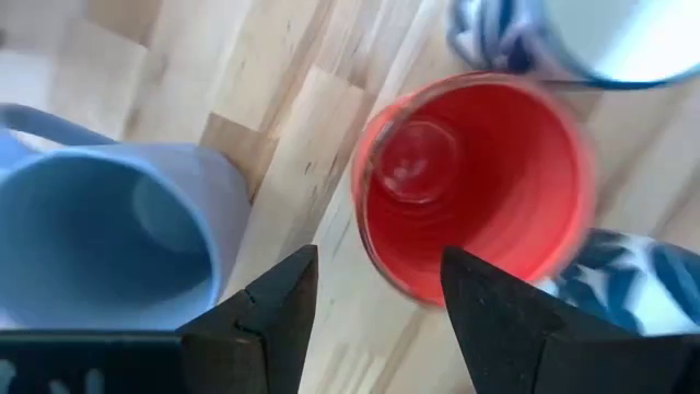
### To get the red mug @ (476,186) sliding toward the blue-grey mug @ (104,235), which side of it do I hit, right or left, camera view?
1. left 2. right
2.

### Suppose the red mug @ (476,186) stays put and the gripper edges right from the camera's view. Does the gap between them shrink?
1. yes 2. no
1.

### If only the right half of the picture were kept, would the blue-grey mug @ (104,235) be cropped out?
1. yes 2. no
1.

